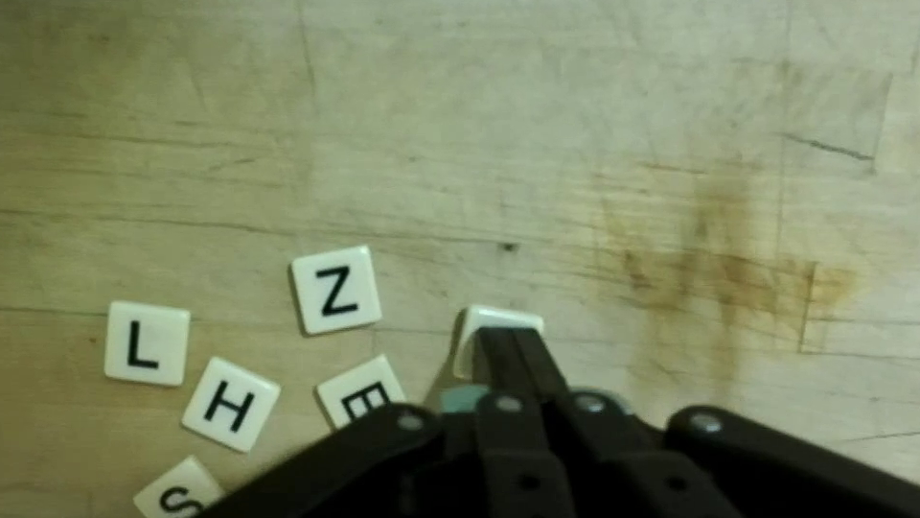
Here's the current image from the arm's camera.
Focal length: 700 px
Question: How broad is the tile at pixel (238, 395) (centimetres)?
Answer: 1.9 cm

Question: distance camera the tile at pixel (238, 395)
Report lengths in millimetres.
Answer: 171 mm

